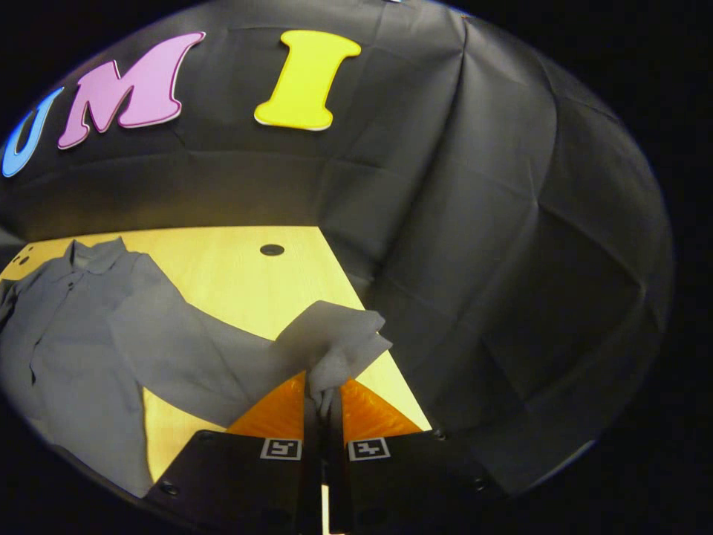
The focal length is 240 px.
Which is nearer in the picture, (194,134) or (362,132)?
(194,134)

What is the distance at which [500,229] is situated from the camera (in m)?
0.409

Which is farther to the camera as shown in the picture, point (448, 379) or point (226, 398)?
point (448, 379)

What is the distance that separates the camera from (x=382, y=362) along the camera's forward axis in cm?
27.2

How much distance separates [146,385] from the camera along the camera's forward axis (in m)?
0.127

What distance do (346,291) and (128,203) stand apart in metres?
0.566

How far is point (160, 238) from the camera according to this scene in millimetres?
413

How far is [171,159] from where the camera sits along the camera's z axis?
0.335 meters

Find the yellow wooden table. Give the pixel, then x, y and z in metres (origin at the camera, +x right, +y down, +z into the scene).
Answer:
(226, 275), at (-0.219, 0.014, 0.362)

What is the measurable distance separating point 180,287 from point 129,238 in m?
0.306

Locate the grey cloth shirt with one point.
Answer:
[63,349]

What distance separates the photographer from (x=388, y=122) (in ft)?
1.444

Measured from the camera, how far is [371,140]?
46.9 centimetres

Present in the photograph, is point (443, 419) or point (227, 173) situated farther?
point (443, 419)

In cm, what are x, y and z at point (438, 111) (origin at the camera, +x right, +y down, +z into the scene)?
(20.1, -38.8, 39.8)

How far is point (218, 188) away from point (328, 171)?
0.834 feet

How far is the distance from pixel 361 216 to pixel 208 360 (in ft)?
1.661

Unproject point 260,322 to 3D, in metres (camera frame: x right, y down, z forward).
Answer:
(-0.126, 0.084, 0.291)

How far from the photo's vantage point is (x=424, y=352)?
1.840 ft
